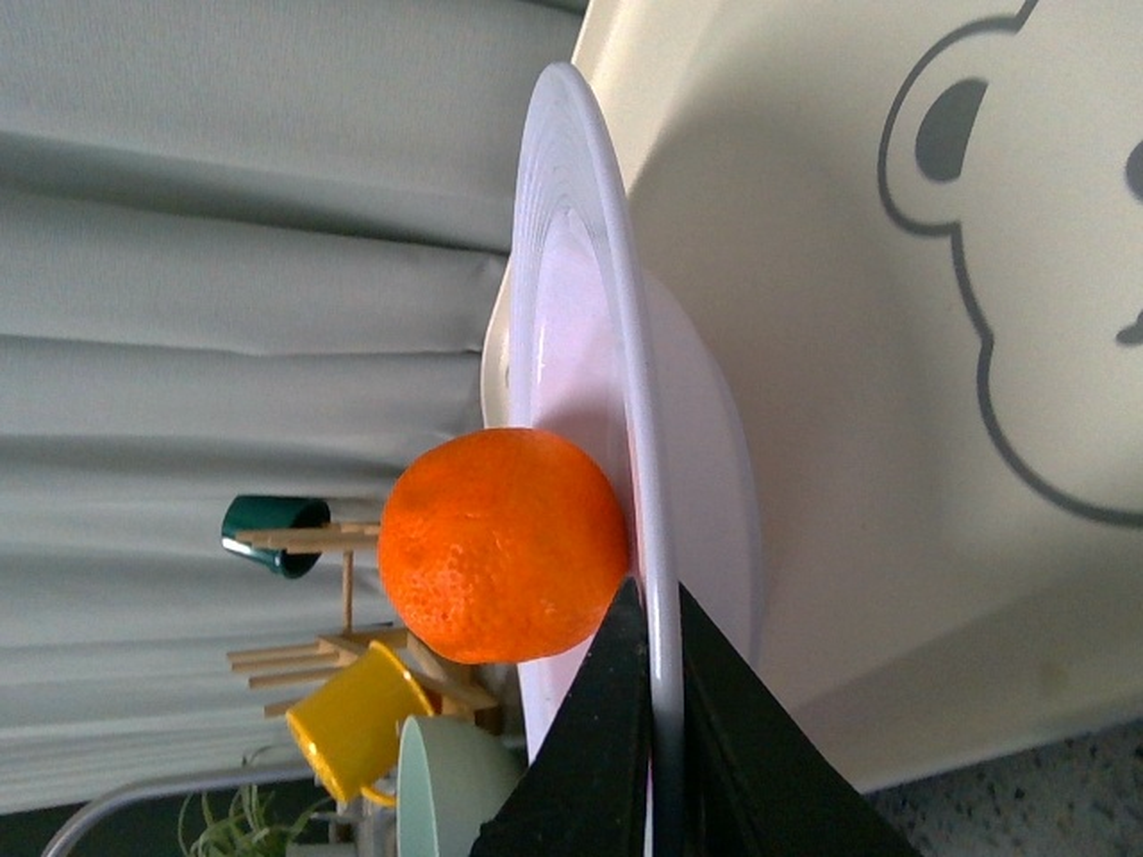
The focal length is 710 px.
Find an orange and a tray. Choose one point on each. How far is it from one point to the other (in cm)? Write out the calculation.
Orange: at (502, 545), depth ≈ 14.5 cm
Tray: at (929, 449), depth ≈ 11.7 cm
Gap across the image ≈ 7.6 cm
Depth gap = 14.5 - 11.7 = 2.8 cm
Distance = √(gap across the image² + depth gap²) = √(7.6² + 2.8²) = 8.1 cm
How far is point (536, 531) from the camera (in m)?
0.146
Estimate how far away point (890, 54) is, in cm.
12.7
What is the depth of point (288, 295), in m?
0.384
